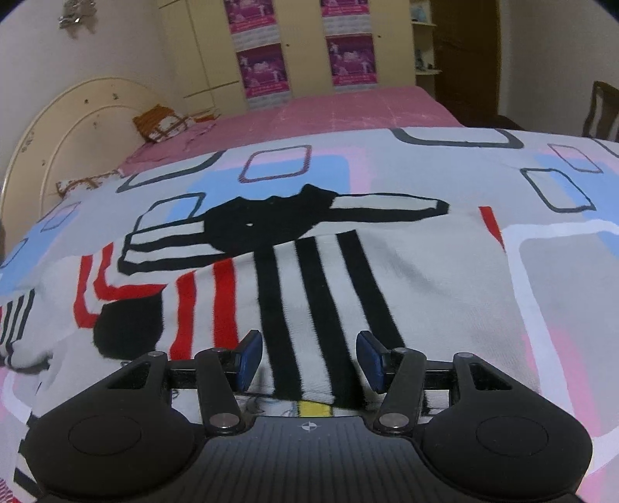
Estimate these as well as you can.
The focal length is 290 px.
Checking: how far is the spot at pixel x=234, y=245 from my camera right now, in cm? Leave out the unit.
28.5
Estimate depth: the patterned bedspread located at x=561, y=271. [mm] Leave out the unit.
204
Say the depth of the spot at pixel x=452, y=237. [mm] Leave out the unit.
232
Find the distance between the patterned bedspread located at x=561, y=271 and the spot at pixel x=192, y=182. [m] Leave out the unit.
0.510
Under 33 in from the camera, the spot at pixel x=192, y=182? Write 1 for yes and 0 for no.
1
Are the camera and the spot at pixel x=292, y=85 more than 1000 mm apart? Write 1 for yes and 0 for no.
1
